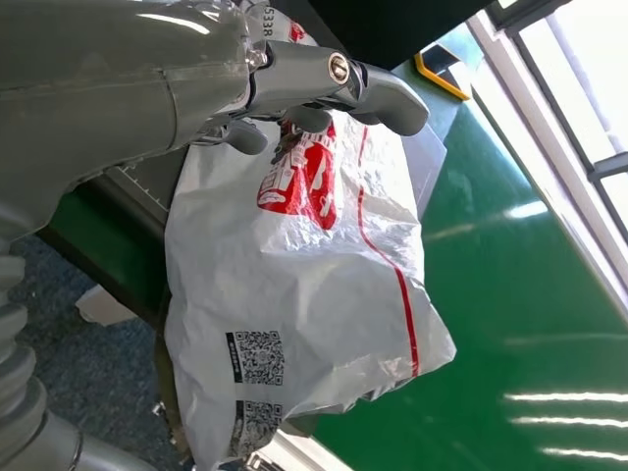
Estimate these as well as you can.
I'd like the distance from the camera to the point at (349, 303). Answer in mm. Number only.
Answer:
227
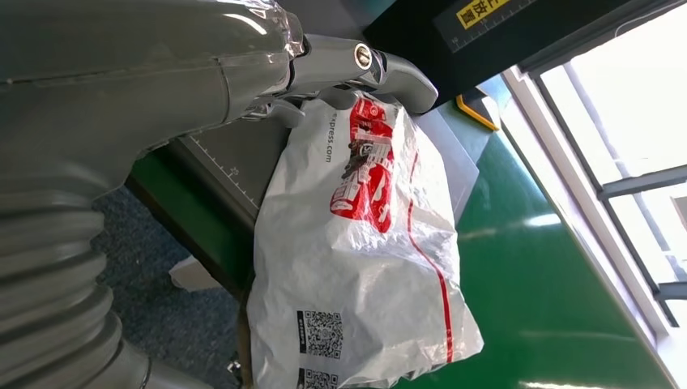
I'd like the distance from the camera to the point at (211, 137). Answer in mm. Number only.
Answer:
280
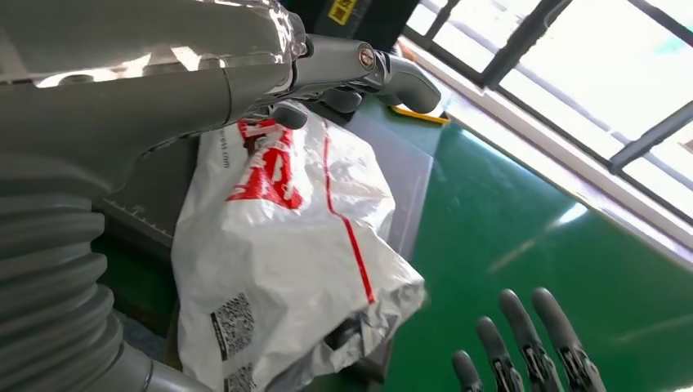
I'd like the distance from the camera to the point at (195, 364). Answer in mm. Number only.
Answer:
204
